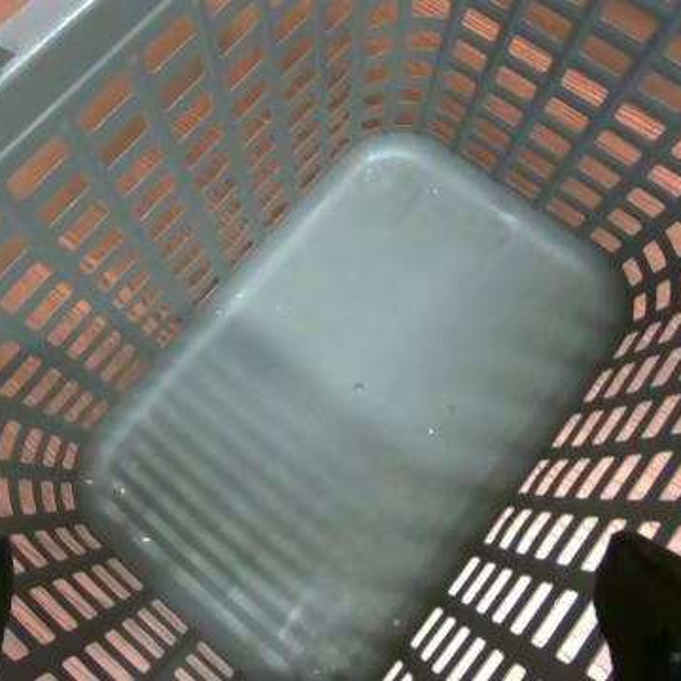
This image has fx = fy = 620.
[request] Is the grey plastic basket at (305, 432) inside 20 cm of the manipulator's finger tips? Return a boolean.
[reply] False
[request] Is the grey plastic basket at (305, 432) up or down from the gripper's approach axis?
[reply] Down
